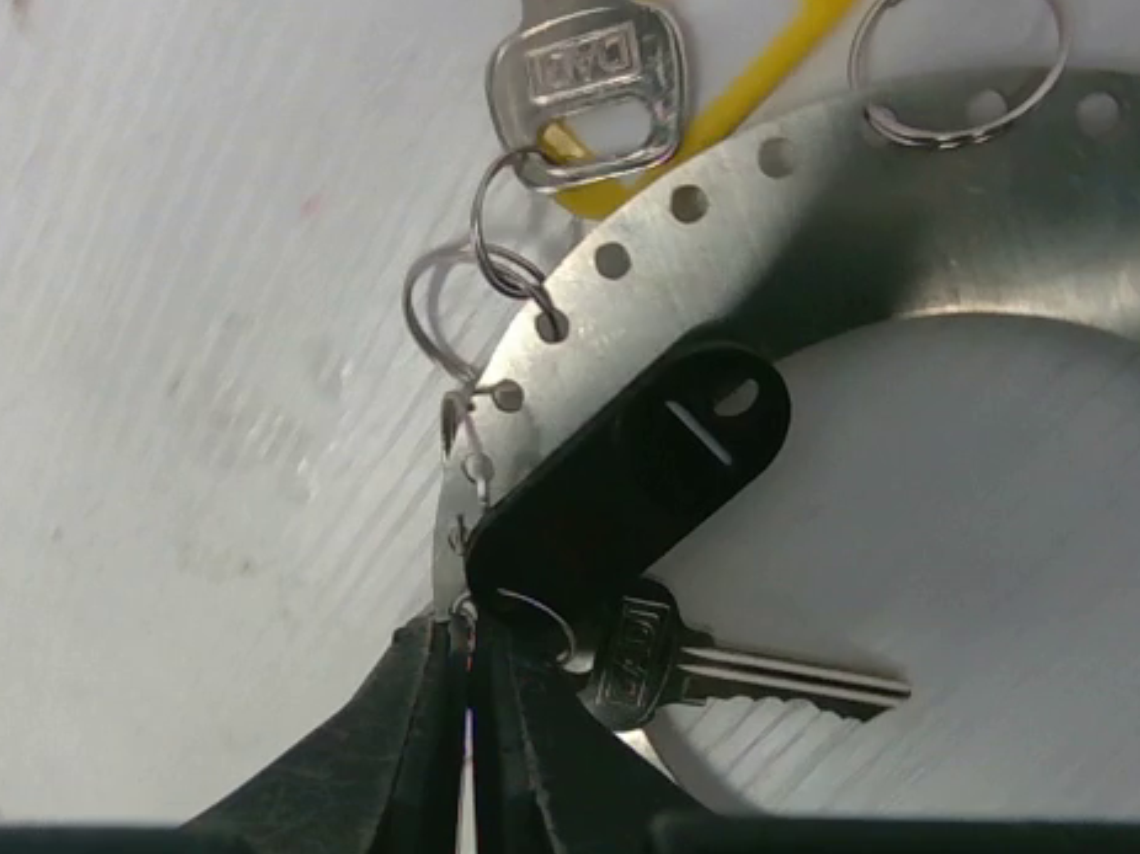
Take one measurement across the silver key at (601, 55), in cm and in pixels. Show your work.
True size: about 2.4 cm
Endpoints: (493, 55), (683, 55)
Size in pixels = 683 - 493 = 190 px
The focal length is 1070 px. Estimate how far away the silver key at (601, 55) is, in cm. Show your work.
Depth = focal length * true size / size in pixels = 1070 * 2.4 / 190 = 13.5 cm
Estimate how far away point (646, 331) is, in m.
0.144
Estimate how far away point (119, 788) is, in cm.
20.1
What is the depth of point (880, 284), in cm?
13.5
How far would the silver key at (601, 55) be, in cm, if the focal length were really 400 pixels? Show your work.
Depth = focal length * true size / size in pixels = 400 * 2.4 / 190 = 5.1 cm
